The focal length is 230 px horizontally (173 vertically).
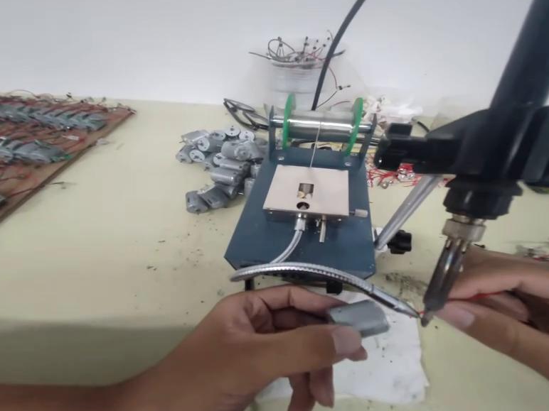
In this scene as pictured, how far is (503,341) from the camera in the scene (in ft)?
0.330

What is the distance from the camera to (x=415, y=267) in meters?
0.228

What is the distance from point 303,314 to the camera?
164 mm

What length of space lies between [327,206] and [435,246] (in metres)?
0.166

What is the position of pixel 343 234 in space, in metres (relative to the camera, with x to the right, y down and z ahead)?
(0.056, 0.031, 0.183)

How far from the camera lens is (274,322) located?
166mm

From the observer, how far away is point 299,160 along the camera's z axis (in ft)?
0.802

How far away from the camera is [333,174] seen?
0.196 meters

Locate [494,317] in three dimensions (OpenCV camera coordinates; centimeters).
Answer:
(10.7, 7.3, 10.6)

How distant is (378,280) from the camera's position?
22.3 centimetres

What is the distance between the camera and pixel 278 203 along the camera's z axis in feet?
0.580

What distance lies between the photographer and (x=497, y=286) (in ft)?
0.367

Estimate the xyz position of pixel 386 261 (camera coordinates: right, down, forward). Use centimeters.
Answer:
(11.6, 7.8, 23.4)

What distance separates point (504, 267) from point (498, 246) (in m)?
0.181
